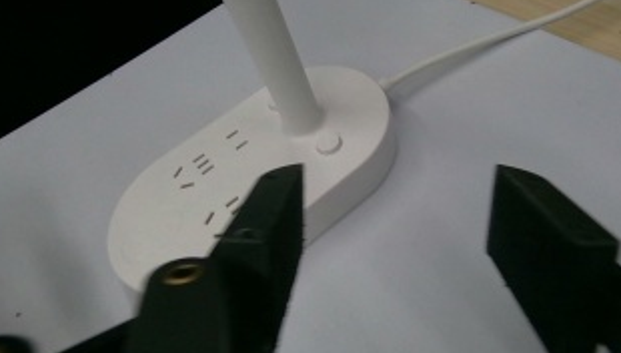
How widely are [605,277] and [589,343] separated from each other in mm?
13

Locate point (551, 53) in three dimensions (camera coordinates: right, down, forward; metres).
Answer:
(0.164, -0.084, 0.278)

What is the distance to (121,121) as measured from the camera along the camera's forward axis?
1.203 feet

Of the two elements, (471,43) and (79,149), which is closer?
(471,43)

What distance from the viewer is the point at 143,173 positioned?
275 millimetres

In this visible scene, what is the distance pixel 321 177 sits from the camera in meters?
0.234

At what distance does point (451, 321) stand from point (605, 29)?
0.251 metres

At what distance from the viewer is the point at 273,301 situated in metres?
0.076

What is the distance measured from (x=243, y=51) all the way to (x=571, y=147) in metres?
0.266

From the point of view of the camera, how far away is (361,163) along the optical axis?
0.232 metres

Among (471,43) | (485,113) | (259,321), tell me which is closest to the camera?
(259,321)

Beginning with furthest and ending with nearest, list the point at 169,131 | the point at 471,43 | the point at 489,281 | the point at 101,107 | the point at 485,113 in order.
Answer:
the point at 101,107
the point at 169,131
the point at 471,43
the point at 485,113
the point at 489,281

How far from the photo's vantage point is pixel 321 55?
347 mm

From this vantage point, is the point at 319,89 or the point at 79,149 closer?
the point at 319,89

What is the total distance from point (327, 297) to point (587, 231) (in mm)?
169

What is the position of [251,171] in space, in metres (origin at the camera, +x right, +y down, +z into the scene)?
(-0.033, -0.003, 0.251)

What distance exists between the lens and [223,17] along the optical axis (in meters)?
0.417

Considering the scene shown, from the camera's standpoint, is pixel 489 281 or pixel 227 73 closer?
pixel 489 281

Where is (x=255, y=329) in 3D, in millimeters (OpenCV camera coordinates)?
(-9, 26, 77)

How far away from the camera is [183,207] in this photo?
0.820 feet

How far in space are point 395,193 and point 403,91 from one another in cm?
8.5

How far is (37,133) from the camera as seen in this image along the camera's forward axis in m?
0.390

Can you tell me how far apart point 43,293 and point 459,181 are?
0.261 meters
